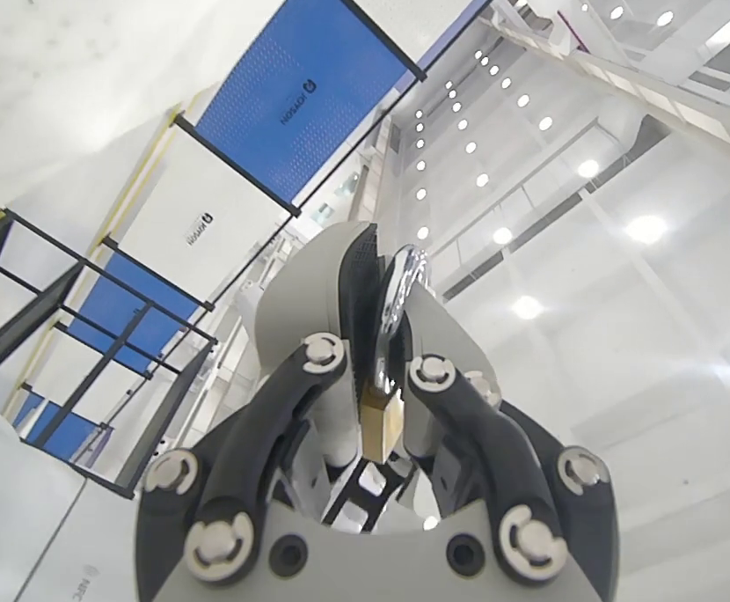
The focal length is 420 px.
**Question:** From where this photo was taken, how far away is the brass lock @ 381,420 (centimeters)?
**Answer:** 12.5 centimeters, roughly.

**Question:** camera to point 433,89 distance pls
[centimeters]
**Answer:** Somewhere near 746.4 centimeters.

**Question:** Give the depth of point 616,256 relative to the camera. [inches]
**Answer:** Its depth is about 197.3 inches.

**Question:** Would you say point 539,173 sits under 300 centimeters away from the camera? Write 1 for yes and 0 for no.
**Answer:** 0

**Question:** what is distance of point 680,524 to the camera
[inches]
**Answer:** Depth: 172.8 inches.

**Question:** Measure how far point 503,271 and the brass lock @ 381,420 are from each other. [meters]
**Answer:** Looks like 6.226 meters.

